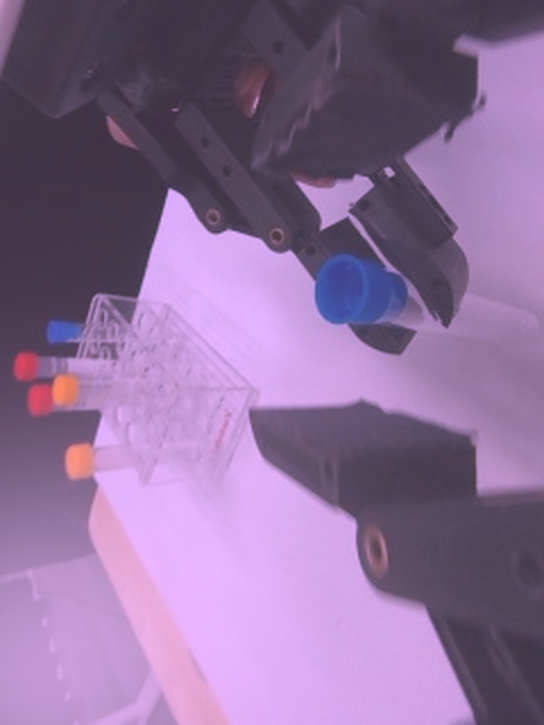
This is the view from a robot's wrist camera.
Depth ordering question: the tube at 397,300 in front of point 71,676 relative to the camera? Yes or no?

Yes.

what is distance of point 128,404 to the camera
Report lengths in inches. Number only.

15.1

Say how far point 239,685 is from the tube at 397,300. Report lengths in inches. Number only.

14.4

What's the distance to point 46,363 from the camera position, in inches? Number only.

15.8

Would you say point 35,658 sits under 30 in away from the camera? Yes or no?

No.

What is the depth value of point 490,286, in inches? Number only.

9.7

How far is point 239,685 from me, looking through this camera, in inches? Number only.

14.8

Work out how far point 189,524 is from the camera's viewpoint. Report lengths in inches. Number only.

17.0

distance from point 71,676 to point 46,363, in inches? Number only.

86.0

